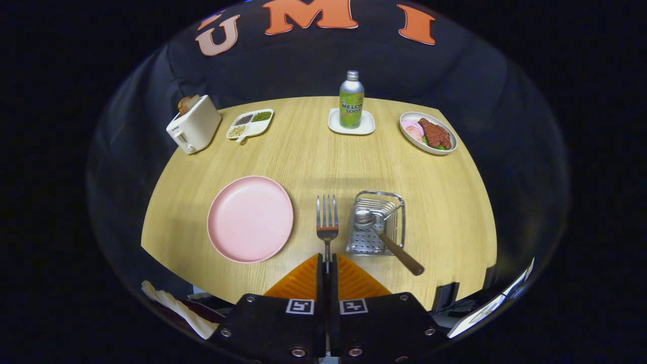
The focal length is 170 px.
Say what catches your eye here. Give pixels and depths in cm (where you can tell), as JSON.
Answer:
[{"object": "pink plate", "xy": [249, 219], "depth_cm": 31.9}, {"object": "fork", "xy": [328, 223]}, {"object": "wooden bench", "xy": [314, 156], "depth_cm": 40.3}, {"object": "white square coaster", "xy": [367, 126], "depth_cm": 44.4}, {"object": "wire cutlery holder", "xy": [376, 223]}]

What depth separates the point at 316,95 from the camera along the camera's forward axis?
2.113 feet

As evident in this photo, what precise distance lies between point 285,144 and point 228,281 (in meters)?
0.418

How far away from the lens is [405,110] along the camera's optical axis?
49.8 cm

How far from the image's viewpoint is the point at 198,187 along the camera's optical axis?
1.225 ft

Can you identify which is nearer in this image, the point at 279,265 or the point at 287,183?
the point at 279,265

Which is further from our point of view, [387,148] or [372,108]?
[372,108]

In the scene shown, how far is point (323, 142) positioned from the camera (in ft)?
1.400

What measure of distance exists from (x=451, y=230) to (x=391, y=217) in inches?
6.09

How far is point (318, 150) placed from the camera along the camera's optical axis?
1.353 ft

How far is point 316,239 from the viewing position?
297 millimetres

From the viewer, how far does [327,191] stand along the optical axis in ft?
1.145

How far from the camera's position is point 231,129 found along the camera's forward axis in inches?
18.57

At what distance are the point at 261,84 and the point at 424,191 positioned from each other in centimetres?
83.6

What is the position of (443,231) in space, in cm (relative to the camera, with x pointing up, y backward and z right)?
(-10.3, -27.9, 24.7)

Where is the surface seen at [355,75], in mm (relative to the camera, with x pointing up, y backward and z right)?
(298, -289, 63)

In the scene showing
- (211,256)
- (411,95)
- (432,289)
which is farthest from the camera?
(411,95)

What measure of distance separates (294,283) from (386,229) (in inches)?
9.24
